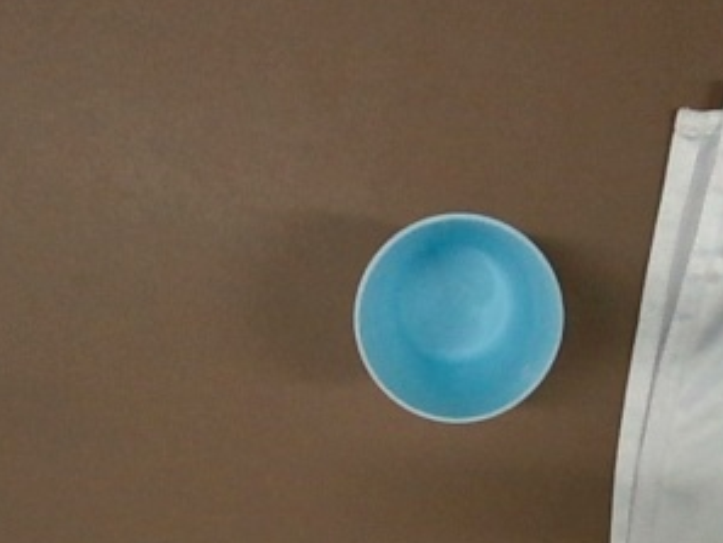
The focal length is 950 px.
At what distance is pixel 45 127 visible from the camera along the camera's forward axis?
44.1cm

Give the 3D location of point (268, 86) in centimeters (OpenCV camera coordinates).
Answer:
(-4.0, -8.1, 43.2)

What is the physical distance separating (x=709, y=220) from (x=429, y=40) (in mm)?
146

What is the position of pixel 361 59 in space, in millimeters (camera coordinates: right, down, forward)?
(1, -92, 428)

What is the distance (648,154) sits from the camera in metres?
0.419

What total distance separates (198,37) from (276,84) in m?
0.040

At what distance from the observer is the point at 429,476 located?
43.2 centimetres

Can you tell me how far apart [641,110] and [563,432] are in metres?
0.148

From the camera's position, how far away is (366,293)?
0.365m

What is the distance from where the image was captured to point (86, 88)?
1.439 ft

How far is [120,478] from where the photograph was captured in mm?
443

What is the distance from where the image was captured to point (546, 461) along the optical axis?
1.401ft

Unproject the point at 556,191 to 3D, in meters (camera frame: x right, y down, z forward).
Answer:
(0.087, -0.035, 0.423)

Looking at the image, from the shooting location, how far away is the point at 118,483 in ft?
1.455

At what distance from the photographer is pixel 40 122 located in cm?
44.1

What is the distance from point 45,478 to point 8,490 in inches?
0.74

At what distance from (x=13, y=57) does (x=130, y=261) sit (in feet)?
0.339

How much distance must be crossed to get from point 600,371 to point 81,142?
0.256 meters
